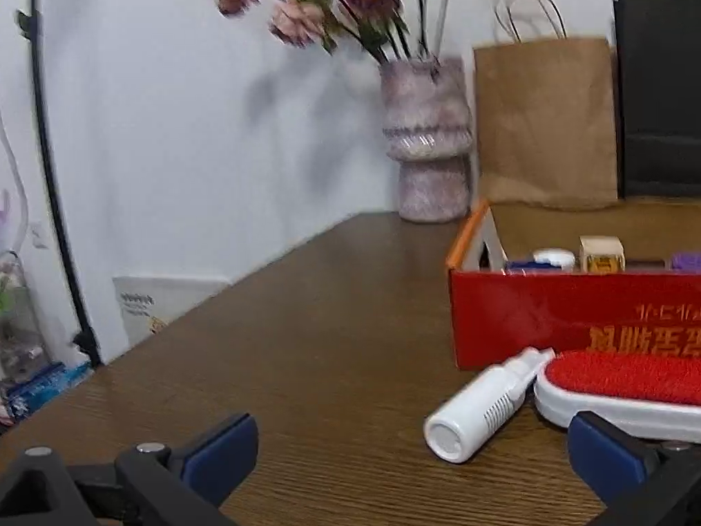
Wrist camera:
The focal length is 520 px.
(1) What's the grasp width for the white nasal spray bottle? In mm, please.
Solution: 28 mm
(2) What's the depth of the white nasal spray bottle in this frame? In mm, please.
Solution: 252 mm
